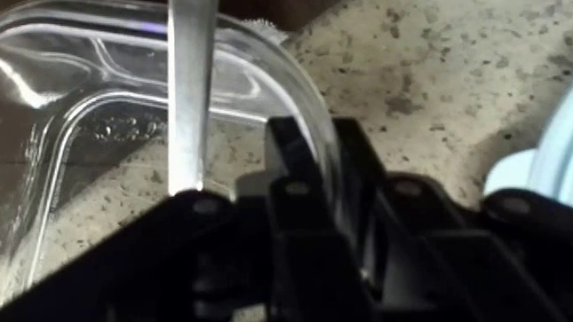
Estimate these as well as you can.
Which sits further from the lens, the point at (x=521, y=257) or the point at (x=488, y=113)? -> It's the point at (x=488, y=113).
Which sits further from the lens, the point at (x=512, y=196) or the point at (x=396, y=32)? -> It's the point at (x=396, y=32).
Depth to the point at (x=446, y=121), please. Measure in m. -> About 0.228 meters from the camera.
Estimate depth: the speckled table near (x=429, y=75). Measure in m. -> Around 0.229 meters.
Roughly how far is the point at (x=488, y=113) from the speckled table near (x=429, y=75) in the actual scene in m? -> It comes to 0.022 meters.
